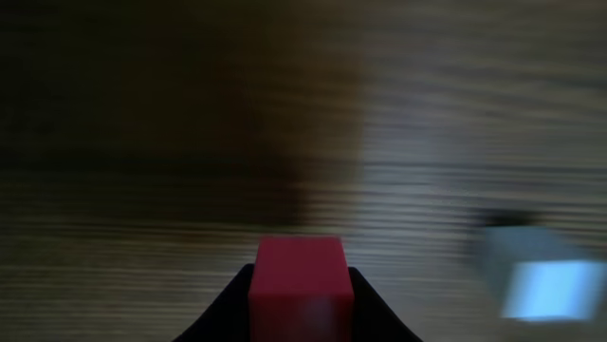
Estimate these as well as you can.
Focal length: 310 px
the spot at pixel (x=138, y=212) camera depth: 11.9 cm
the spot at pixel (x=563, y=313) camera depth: 11.3 cm
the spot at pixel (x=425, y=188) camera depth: 12.2 cm
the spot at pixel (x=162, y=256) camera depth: 12.5 cm
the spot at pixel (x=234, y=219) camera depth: 12.2 cm
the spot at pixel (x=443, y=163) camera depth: 11.9 cm
